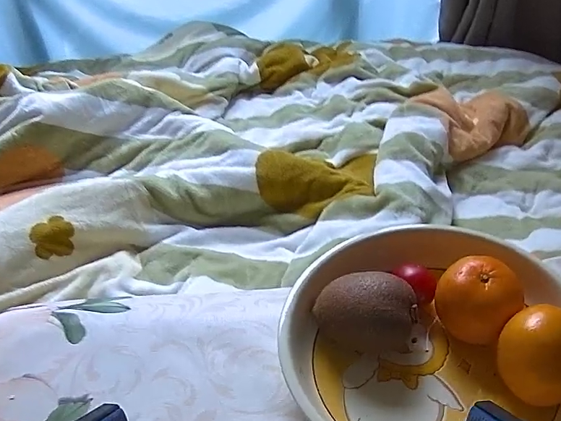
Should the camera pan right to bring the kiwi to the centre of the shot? yes
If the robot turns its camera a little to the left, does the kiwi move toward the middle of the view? no
